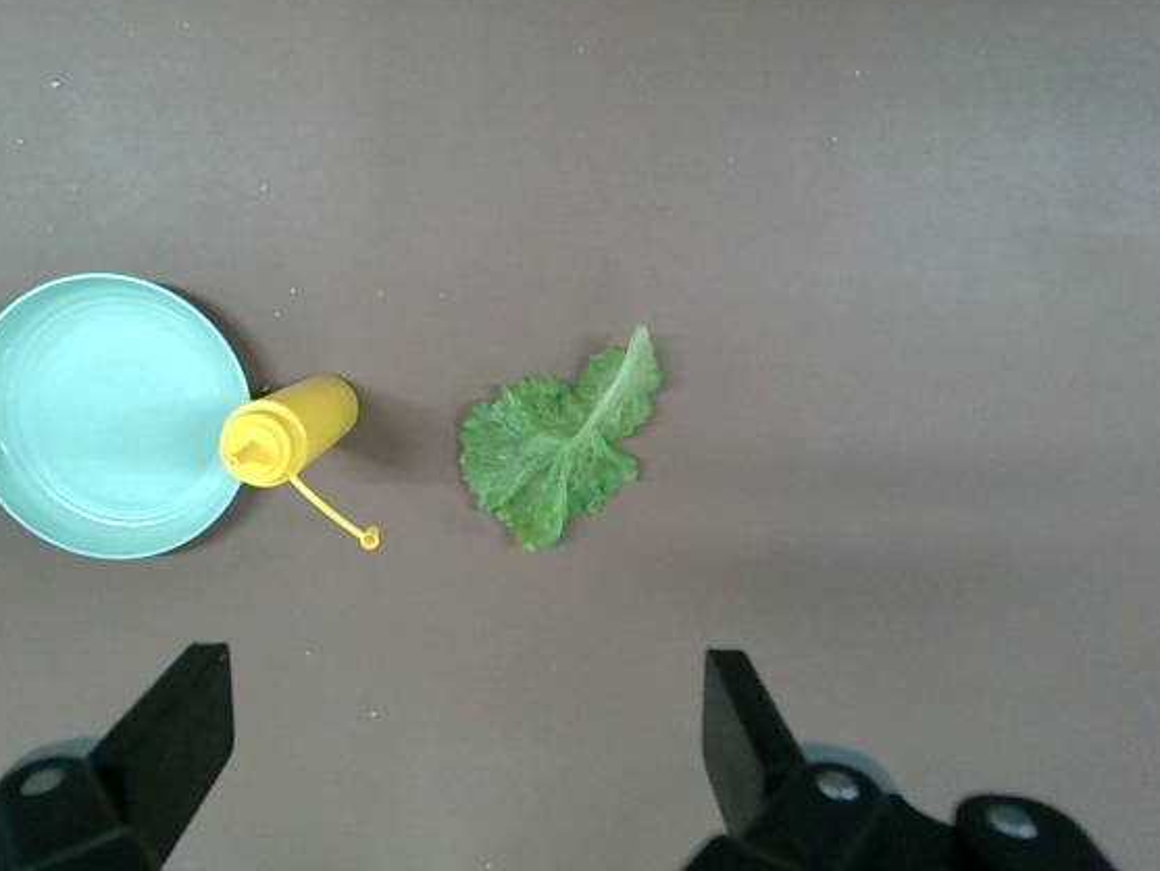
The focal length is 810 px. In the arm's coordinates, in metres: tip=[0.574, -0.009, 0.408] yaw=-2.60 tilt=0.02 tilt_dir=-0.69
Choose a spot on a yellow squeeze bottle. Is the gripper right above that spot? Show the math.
Yellow squeeze bottle: at (275, 434)
Spot straight below the gripper: (511, 406)
Error right in the image: about -0.121 m
Error up in the image: about 0.006 m, ignoring height (the point only appears below the landing spot because of the viewpoint)
Image right, in the arm's axes = (cos(yaw), sin(yaw)) = (cos(-2.60), sin(-2.60)) = (-0.857, -0.516)
Image up, in the arm's axes = (-sin(yaw), cos(yaw)) = (0.516, -0.857)
Move = error right * image right + error up * image up = -0.121 * (-0.857, -0.516) + 0.006 * (0.516, -0.857) = (0.107, 0.057) m
New position = tip + move = (0.574, -0.009) + (0.107, 0.057) = (0.681, 0.048) m
Length of the move = sqrt(0.107^2 + 0.057^2) = 0.121 m
Lined up (within 0.02 m)? 0.121 >= 0.02, so no
